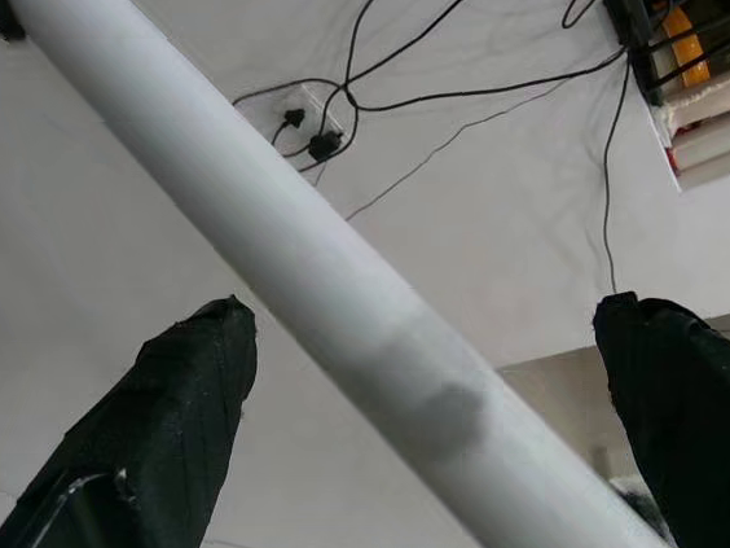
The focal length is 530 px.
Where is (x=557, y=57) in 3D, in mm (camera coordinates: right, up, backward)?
(283, 318, -755)

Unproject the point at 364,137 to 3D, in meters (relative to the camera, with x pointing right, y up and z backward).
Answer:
(0.000, 0.243, -0.936)

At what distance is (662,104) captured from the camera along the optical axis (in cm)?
79.8

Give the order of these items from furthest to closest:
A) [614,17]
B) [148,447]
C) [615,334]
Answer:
1. [614,17]
2. [615,334]
3. [148,447]

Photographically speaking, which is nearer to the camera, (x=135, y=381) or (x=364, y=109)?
(x=135, y=381)

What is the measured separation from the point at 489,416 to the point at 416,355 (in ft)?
0.07

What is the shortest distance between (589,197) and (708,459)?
99.2 cm

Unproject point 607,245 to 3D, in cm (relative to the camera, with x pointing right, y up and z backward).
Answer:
(50.6, 5.9, -107.5)

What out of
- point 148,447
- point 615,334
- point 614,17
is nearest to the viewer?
point 148,447

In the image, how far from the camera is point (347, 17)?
2.484ft

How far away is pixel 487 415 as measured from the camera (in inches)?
4.62

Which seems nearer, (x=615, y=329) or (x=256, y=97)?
(x=615, y=329)

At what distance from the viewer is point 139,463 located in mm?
62

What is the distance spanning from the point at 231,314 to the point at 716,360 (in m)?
0.08

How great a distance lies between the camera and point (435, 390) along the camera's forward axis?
4.63 inches

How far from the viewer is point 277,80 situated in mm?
869

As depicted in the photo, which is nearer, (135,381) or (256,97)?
(135,381)

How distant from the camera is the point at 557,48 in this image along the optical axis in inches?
29.27

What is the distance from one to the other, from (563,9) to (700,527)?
0.77 m

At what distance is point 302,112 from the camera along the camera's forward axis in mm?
907

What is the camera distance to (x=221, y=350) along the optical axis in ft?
0.29

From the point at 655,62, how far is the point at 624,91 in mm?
58

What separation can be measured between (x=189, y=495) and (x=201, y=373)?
1.7 cm
